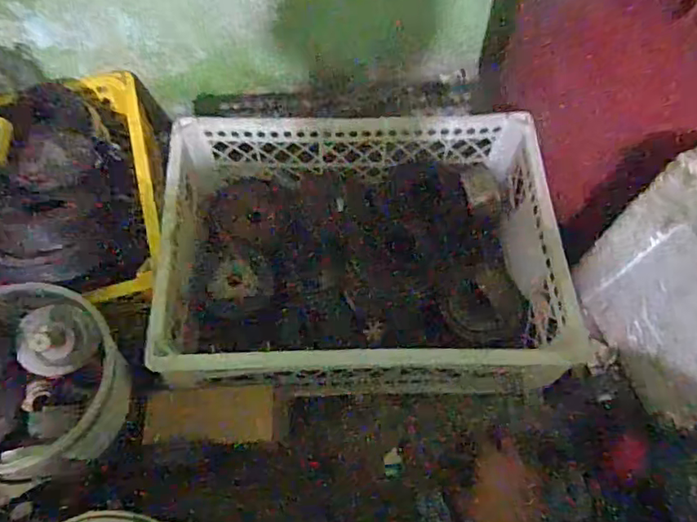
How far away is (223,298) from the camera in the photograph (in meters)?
0.62

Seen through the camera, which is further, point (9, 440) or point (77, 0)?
point (77, 0)

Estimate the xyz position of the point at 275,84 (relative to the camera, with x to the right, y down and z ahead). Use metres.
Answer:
(-0.103, -0.249, 0.794)

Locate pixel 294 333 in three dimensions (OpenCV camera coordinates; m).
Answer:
(-0.063, 0.085, 0.653)

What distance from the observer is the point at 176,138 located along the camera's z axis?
647mm

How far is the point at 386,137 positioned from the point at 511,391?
33.5 cm

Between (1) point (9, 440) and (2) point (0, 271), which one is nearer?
(1) point (9, 440)

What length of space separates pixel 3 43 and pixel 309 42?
1.209 ft

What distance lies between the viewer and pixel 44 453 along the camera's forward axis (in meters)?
0.46

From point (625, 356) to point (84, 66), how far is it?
737mm

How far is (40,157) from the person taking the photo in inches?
24.09

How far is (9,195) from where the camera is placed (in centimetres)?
56.8

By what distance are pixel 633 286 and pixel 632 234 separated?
0.06 metres

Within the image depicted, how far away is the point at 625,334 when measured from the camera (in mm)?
659

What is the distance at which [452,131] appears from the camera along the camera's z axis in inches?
27.20

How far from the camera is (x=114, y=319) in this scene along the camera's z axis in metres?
0.54

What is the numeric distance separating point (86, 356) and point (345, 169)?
14.28 inches

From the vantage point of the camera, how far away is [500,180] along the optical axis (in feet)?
2.27

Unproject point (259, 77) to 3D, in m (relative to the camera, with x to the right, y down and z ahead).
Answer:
(-0.123, -0.254, 0.776)

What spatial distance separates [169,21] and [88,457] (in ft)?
1.63

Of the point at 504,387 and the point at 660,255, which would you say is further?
the point at 504,387

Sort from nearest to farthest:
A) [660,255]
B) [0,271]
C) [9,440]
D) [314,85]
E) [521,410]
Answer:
[9,440]
[0,271]
[660,255]
[521,410]
[314,85]

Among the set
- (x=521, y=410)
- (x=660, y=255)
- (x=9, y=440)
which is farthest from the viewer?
(x=521, y=410)
